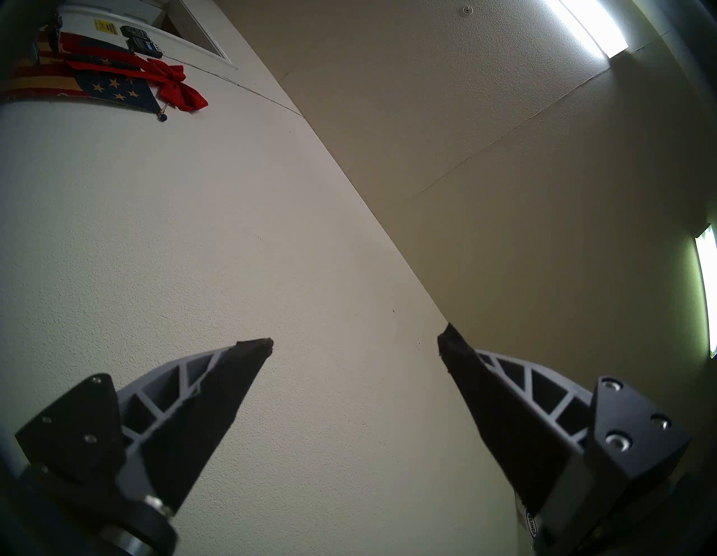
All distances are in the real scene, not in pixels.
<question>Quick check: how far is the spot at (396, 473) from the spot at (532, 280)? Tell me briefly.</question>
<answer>About 1.55 m, straight-line.</answer>
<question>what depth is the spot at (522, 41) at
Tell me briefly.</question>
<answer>Roughly 1.35 m from the viewpoint.</answer>
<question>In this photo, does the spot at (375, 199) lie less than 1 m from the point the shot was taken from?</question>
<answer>no</answer>
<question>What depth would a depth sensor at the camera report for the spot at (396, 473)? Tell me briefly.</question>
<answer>0.67 m or so.</answer>
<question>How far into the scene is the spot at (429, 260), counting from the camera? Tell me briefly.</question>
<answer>About 1.88 m from the camera.</answer>
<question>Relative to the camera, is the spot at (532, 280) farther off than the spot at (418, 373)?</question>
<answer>yes</answer>
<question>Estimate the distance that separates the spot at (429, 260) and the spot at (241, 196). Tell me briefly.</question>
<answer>1.39 m</answer>
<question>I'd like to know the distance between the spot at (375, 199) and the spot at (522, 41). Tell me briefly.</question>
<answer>Just about 1.38 m.</answer>
